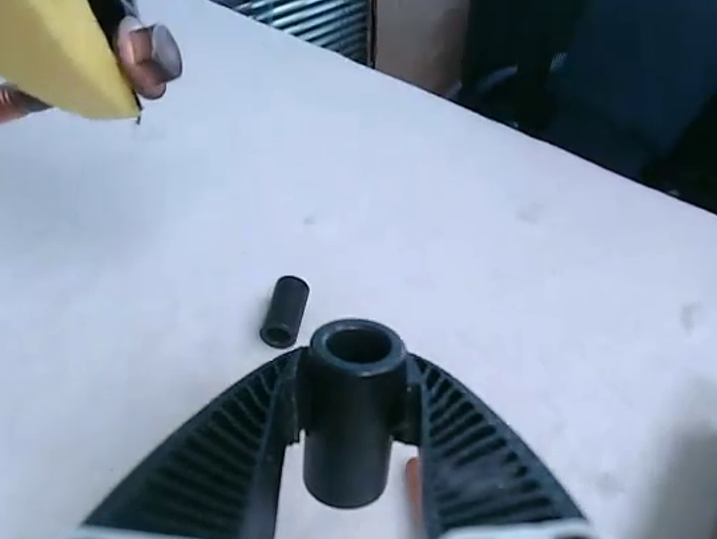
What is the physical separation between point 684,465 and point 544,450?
0.064m

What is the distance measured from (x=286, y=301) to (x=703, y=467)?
20.3 cm

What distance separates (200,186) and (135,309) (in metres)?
0.107

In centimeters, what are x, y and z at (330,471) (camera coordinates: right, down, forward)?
(-0.6, 4.4, 13.0)

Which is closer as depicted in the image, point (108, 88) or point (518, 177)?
point (108, 88)

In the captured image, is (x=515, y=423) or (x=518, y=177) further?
(x=518, y=177)

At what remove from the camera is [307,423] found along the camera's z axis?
12.8 centimetres

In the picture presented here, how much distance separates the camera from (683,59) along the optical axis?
42.8 centimetres

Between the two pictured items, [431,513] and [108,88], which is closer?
[431,513]

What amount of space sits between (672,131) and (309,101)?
28.0 cm

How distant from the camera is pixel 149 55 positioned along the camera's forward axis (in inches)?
5.90

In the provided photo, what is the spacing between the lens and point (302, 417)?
125 mm

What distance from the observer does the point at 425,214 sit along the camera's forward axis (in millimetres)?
380

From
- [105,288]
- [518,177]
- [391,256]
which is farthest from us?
[518,177]

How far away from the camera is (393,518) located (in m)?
0.231

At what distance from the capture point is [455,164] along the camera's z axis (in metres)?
0.431

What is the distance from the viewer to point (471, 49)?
154.6 centimetres

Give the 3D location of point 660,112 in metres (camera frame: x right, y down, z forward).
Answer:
(0.226, -0.117, 0.448)

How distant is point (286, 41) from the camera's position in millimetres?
554

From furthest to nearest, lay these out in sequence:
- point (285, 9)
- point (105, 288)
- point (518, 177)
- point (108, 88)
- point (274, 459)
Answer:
1. point (285, 9)
2. point (518, 177)
3. point (105, 288)
4. point (108, 88)
5. point (274, 459)

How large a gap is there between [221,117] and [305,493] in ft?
0.970

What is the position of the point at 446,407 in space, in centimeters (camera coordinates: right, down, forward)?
(1.7, 2.6, 11.3)
